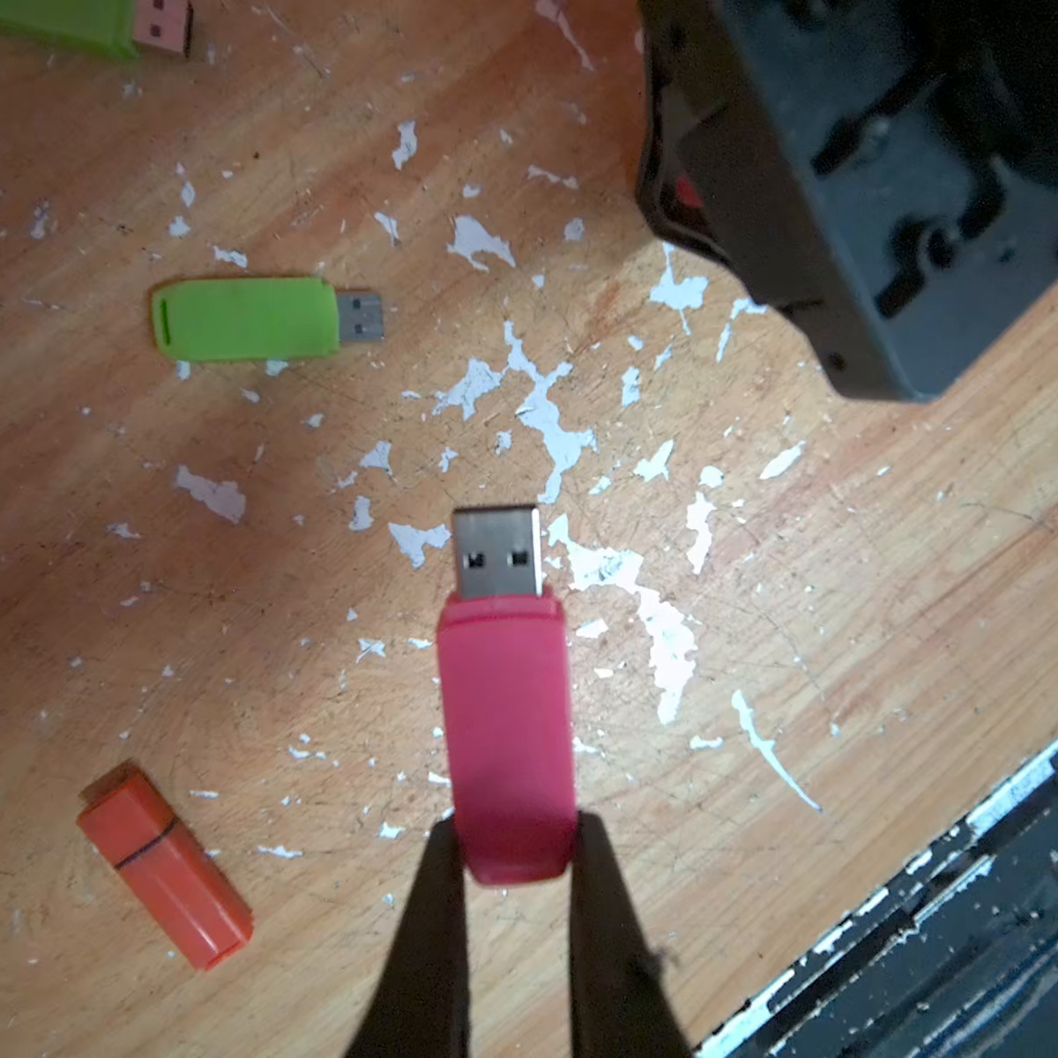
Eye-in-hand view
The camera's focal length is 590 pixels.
Prompt: To reach the green drive @ column 246, row 317, which vertical direction in the picture must the orange drive @ column 166, row 866 travel?
Response: up

Prompt: Imagine someone sliding the red USB drive @ column 507, row 733 over to the orange drive @ column 166, row 866. Right or left, in the image?
Response: left

Prompt: For the red USB drive @ column 507, row 733 to end up at the green drive @ column 246, row 317, does it shift right or left?
Response: left

Prompt: Against the red USB drive @ column 507, row 733 as a reference, what is the depth of the orange drive @ column 166, row 866 relative to the camera? Answer farther or closer.
Response: farther

